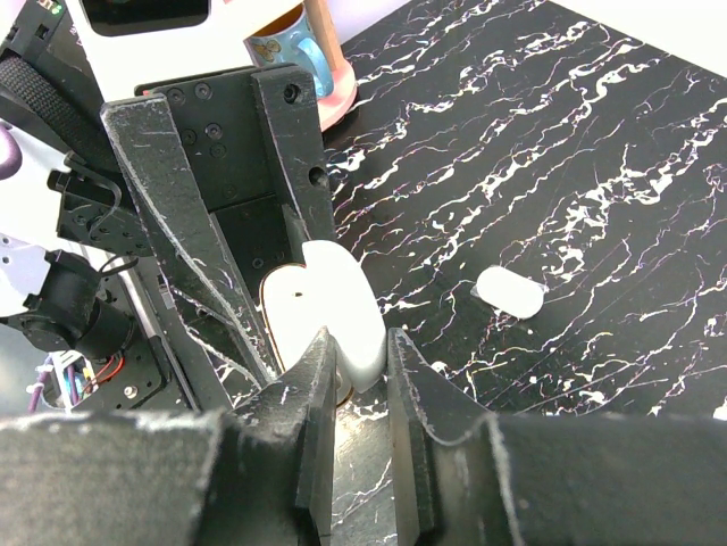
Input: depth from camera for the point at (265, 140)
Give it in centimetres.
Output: 17.9cm from the camera.
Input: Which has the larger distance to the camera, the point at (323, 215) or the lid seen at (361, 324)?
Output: The point at (323, 215) is the more distant one.
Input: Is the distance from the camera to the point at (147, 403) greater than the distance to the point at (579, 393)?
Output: yep
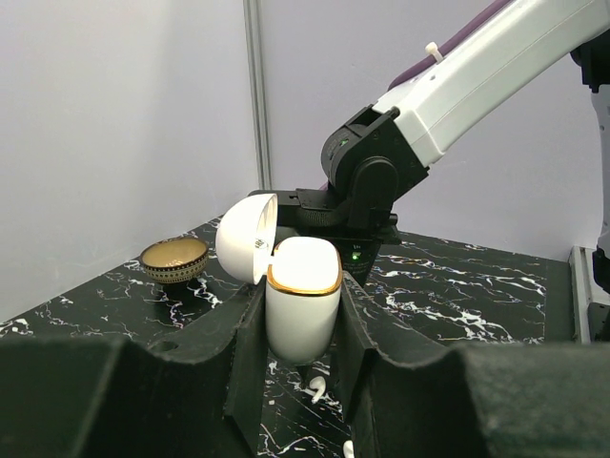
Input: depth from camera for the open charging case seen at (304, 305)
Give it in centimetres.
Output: 10.5cm from the camera.
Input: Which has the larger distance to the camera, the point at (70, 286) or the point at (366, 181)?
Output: The point at (70, 286) is the more distant one.
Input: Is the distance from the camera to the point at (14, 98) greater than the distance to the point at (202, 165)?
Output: nope
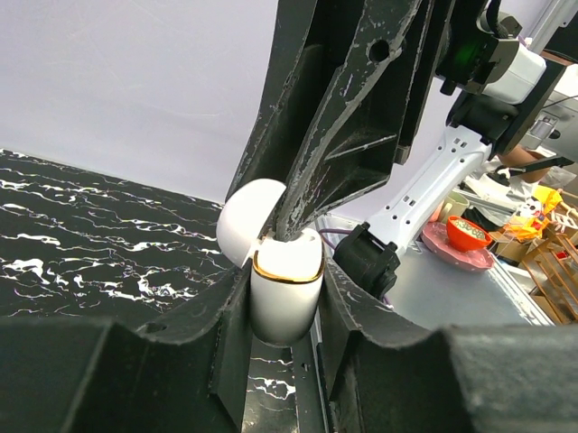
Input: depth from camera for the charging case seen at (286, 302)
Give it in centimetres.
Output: 10.6cm from the camera.
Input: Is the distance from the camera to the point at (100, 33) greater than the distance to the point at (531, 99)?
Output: yep
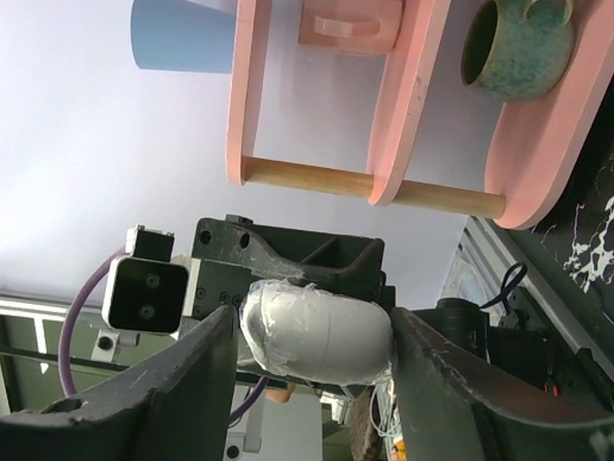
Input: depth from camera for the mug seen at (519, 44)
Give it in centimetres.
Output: 45.7cm from the camera.
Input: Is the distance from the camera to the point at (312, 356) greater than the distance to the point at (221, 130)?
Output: nope
